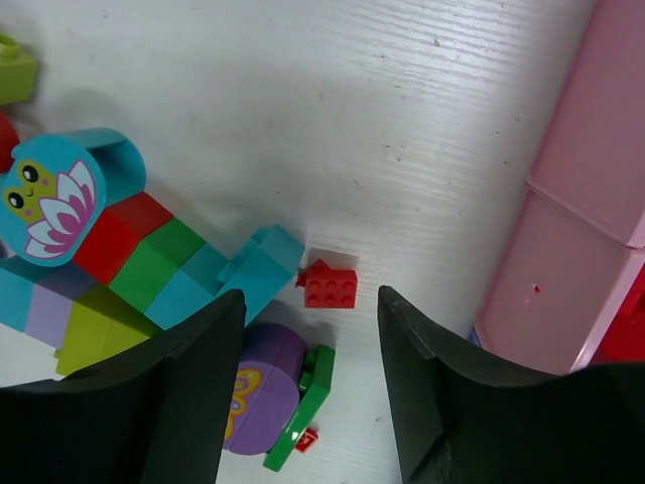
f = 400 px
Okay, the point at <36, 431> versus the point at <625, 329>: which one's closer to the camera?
the point at <36, 431>

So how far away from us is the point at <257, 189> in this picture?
18.4 cm

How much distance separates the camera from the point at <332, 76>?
16.2 cm

